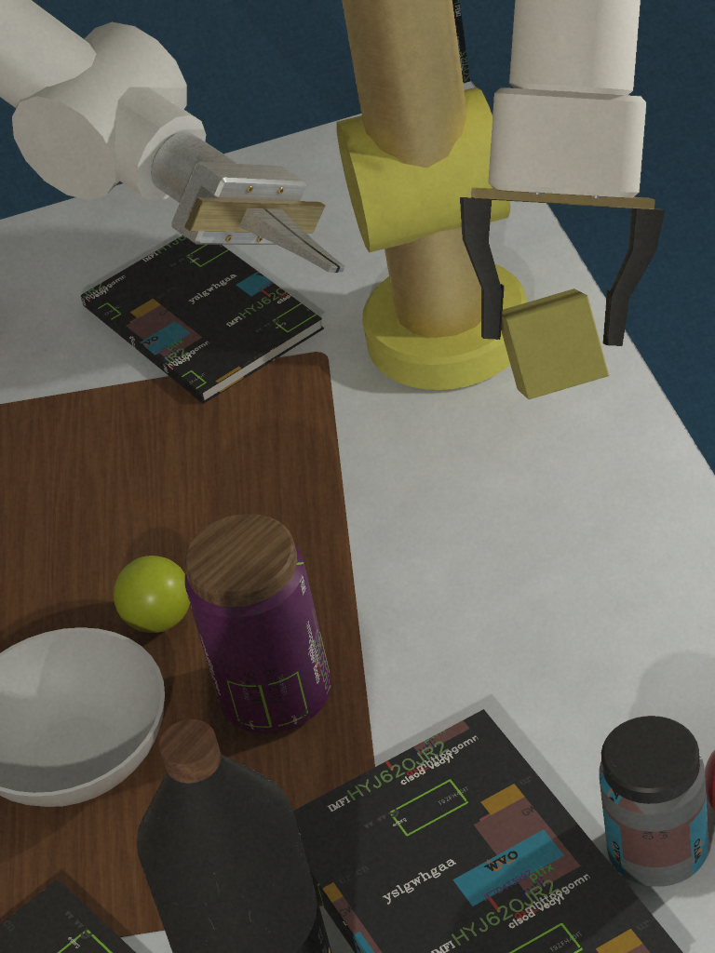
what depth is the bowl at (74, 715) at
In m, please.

~1.60 metres

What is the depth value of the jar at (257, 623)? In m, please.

~1.49 metres

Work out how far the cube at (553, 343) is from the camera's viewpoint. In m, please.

~1.29 metres

